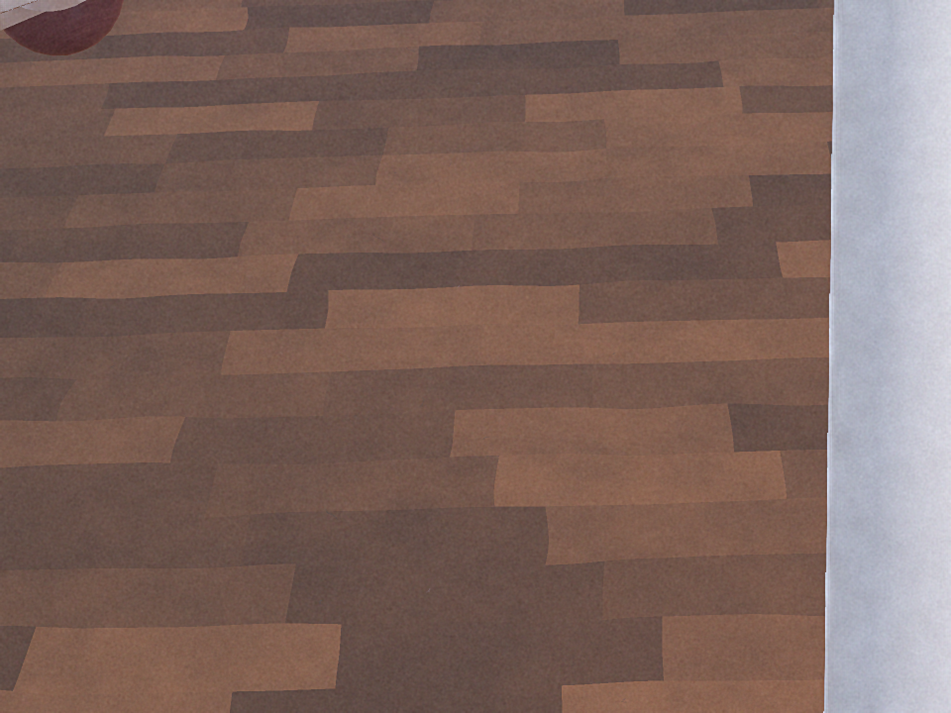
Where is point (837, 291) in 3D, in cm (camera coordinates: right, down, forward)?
(11.2, -2.0, 62.6)

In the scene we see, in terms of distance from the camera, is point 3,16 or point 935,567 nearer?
point 935,567

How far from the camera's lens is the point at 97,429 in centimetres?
134.5

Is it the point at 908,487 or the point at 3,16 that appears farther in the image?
the point at 3,16

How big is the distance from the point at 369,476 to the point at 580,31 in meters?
0.698

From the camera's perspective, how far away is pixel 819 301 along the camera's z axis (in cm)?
142.8

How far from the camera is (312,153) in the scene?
1.670 metres

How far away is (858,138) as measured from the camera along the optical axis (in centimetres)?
58.6

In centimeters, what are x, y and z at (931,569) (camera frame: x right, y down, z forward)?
(14.4, 6.7, 64.2)

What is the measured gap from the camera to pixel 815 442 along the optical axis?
1285 millimetres

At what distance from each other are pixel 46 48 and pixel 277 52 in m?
0.865

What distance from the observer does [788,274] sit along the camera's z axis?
4.796ft

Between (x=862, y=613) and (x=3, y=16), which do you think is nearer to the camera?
(x=862, y=613)

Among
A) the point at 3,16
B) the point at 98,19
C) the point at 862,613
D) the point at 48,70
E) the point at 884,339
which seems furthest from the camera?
the point at 48,70

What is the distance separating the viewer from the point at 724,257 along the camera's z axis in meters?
1.487

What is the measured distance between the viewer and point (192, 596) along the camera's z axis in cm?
119.0

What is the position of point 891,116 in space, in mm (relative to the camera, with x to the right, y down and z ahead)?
(117, -68, 571)

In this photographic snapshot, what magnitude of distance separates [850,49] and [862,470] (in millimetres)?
140

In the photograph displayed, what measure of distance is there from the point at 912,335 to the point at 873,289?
0.058 ft

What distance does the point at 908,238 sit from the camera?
1.924ft

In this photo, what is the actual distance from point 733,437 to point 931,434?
0.680 meters

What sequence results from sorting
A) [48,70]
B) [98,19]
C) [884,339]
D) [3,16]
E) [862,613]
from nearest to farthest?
[884,339] → [862,613] → [3,16] → [98,19] → [48,70]

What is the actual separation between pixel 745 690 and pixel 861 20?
595 millimetres
